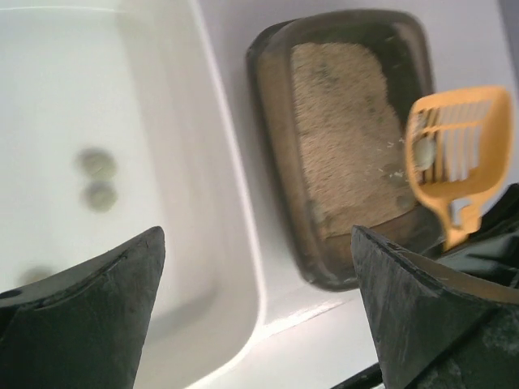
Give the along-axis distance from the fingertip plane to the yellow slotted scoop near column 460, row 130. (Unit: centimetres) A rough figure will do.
17cm forward.
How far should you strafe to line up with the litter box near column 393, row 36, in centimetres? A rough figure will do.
Roughly 19cm right for the litter box near column 393, row 36.
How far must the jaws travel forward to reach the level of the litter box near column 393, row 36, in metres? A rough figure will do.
0.37m forward.
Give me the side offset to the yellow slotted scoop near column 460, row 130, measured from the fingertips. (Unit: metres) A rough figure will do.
Around 0.20m right.
